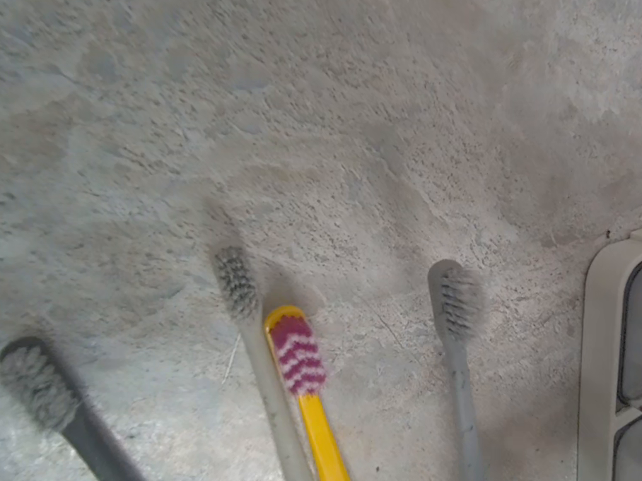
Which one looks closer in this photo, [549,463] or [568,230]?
[568,230]

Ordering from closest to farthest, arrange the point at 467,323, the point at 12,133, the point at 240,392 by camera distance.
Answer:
the point at 12,133 → the point at 240,392 → the point at 467,323

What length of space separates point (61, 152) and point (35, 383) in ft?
0.16

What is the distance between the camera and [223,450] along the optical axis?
152 millimetres

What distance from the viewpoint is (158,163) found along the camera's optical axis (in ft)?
0.44

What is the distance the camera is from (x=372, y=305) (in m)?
0.16

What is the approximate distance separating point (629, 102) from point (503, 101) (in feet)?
0.23

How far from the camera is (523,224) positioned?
176mm

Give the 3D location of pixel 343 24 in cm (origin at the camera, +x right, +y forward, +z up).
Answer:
(0.8, 14.2, 5.8)

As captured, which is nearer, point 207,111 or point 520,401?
point 207,111

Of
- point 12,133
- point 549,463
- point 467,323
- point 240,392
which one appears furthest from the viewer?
point 549,463

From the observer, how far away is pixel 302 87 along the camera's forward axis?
0.14 meters

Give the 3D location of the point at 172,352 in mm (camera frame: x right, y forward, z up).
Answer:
(-39, 143, -30)

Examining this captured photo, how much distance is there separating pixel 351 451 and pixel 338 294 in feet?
0.18

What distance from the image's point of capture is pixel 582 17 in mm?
168

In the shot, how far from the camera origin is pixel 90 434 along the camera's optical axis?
13.5 cm

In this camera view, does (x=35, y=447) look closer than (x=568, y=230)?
Yes

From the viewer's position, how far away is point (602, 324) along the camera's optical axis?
186 millimetres

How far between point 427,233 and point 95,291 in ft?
0.32

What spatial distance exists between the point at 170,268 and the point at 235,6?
6.6 centimetres

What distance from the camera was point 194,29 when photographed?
5.17 inches

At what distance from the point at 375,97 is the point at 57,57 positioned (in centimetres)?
7.8

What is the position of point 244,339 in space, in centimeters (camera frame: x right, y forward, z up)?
(-2.0, 14.3, -2.7)
